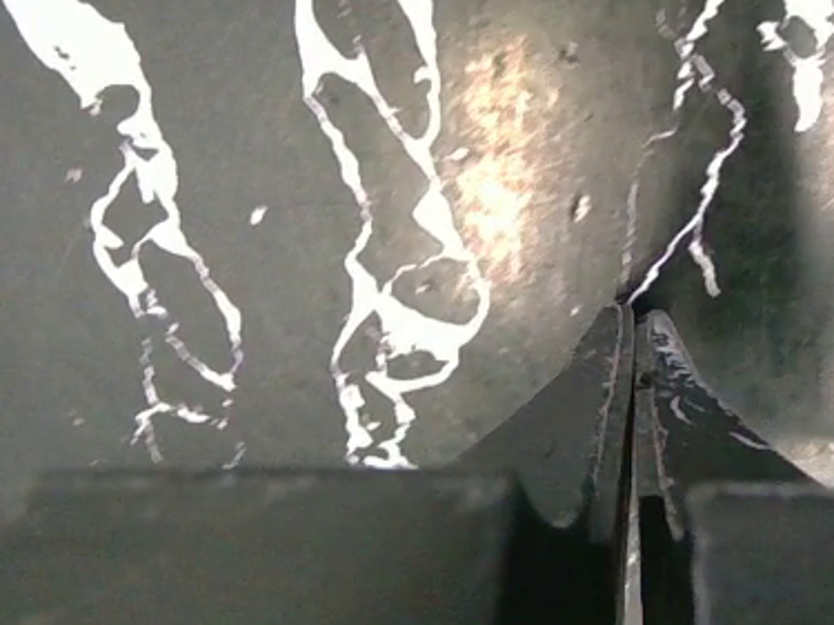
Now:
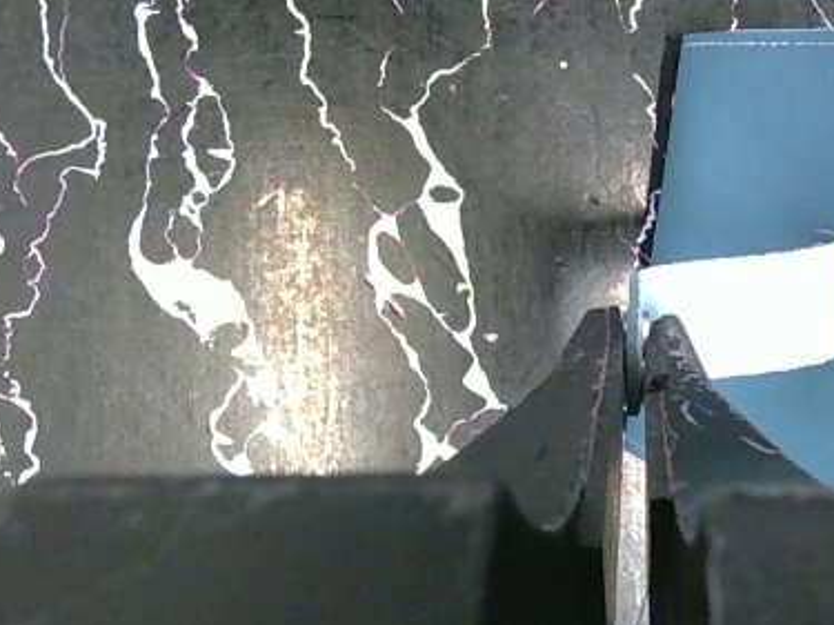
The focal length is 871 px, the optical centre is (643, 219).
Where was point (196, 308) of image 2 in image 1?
[78, 58]
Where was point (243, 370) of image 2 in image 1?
[133, 152]
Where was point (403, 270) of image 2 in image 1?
[344, 38]
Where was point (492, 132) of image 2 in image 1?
out of view
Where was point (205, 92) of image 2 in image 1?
out of view
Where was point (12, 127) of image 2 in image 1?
out of view
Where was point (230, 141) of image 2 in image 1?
out of view
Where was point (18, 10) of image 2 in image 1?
out of view
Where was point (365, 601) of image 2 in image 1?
on the gripper
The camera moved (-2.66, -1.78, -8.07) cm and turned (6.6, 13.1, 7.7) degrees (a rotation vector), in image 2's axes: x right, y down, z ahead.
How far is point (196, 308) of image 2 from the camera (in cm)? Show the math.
Same point in image 1: (78, 58)
Lens distortion: small
Without the rotation = (78, 58) rotated by (-6.6, -13.1, -7.7) degrees = (-266, 244)
Disparity in x = -266 − 196 = -462 px
Pixels from centre = -266 − 643 = -909 px
Depth = (focal length × move right − pixels from centre × move ahead) ÷ disparity = (871 × (-2.66) − (-909) × (-8.07)) ÷ (-462) = (-2316.86 − 7335.63) ÷ (-462) = -9652.49 ÷ (-462) = 20.9 cm
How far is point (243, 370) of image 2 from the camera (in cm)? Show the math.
Same point in image 1: (133, 152)
Lens distortion: small
Without the rotation = (133, 152) rotated by (-6.6, -13.1, -7.7) degrees = (-182, 347)
Disparity in x = -182 − 243 = -425 px
Pixels from centre = -182 − 643 = -825 px
Depth = (focal length × move right − pixels from centre × move ahead) ÷ disparity = (871 × (-2.66) − (-825) × (-8.07)) ÷ (-425) = (-2316.86 − 6657.75) ÷ (-425) = -8974.61 ÷ (-425) = 21.1 cm
